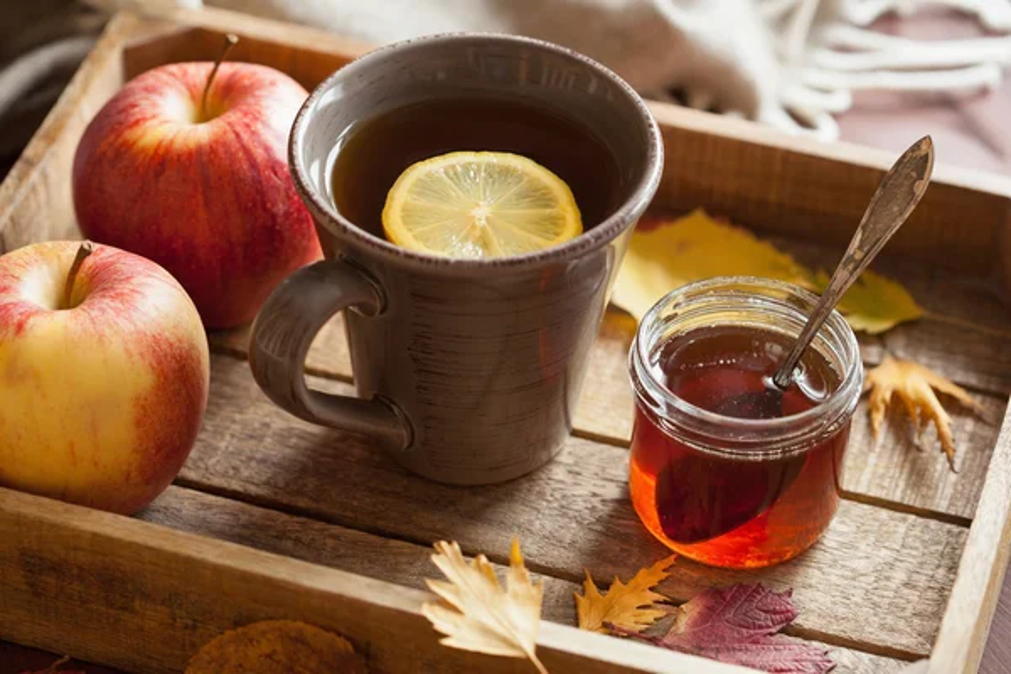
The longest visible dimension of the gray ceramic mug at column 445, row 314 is twelve centimetres.
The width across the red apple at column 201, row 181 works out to seven centimetres.
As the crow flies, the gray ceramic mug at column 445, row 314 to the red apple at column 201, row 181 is ten centimetres.
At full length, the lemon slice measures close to five centimetres.
